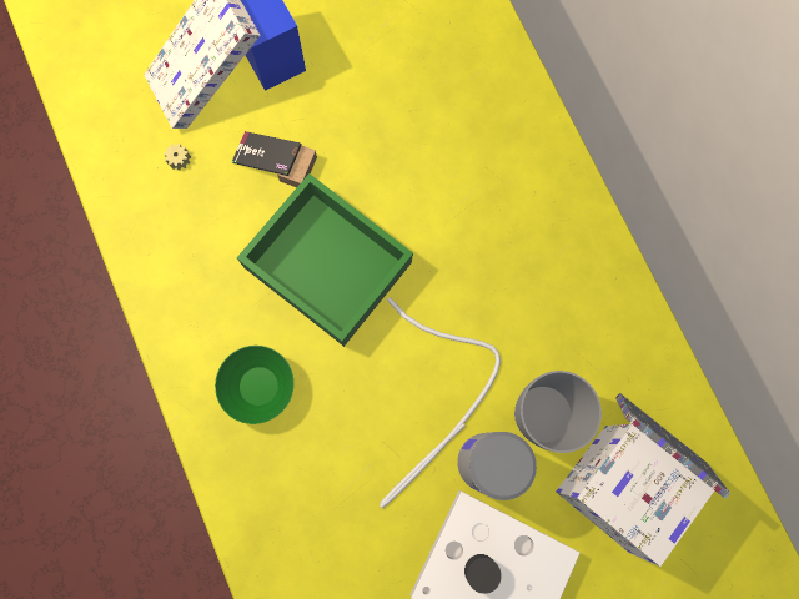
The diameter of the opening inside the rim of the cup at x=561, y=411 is 8.0 cm.
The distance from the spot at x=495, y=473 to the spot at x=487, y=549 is 12.9 cm.
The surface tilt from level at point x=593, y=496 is 0 deg.
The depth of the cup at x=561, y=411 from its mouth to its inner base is 8.2 cm.
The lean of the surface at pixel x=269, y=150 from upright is 69 deg.
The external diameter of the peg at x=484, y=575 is 3.6 cm.
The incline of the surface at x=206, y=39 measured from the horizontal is 44 deg.
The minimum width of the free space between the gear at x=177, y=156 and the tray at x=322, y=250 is 13.6 cm.
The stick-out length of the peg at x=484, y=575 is 2.5 cm.
